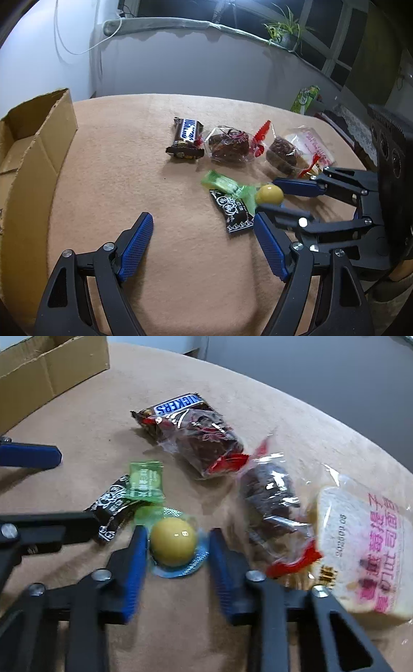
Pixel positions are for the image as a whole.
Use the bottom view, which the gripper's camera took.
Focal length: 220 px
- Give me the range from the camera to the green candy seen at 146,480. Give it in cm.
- 14.5 centimeters
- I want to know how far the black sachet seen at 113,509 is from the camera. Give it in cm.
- 12.5 centimeters
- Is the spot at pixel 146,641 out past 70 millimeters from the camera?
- yep
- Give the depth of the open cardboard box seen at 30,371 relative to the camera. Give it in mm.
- 145 millimeters
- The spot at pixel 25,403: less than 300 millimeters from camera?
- yep
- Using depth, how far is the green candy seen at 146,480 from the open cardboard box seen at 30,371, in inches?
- 7.2 inches
